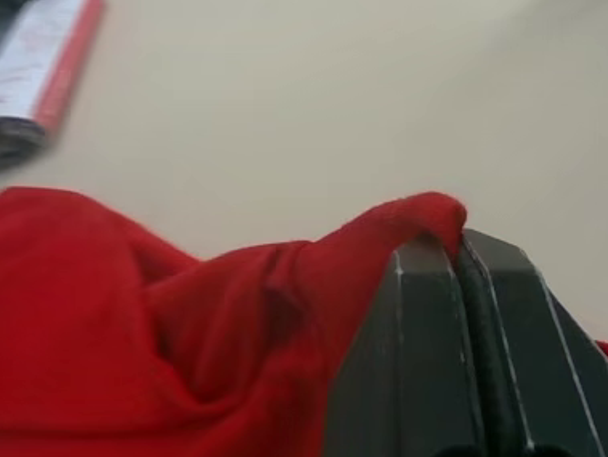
> Pixel [39, 258] — depth?
[A] 0.232 m [B] 0.388 m
A
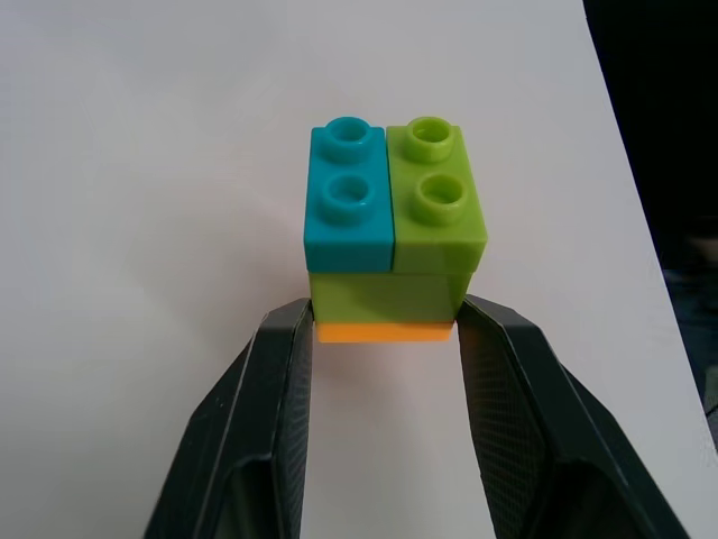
> Pixel [390, 339] — depth?
[A] 0.040 m [B] 0.065 m [C] 0.107 m [D] 0.175 m
C
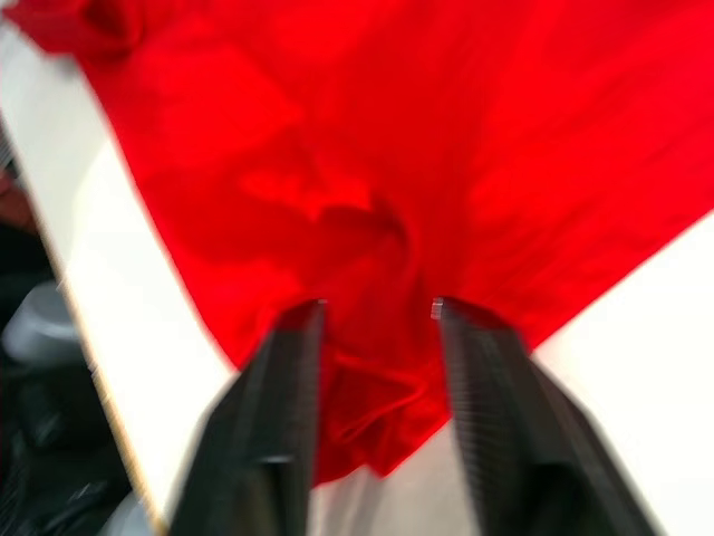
> Pixel [90, 314] — depth?
[A] 0.110 m [B] 0.043 m [C] 0.069 m [D] 0.174 m
D
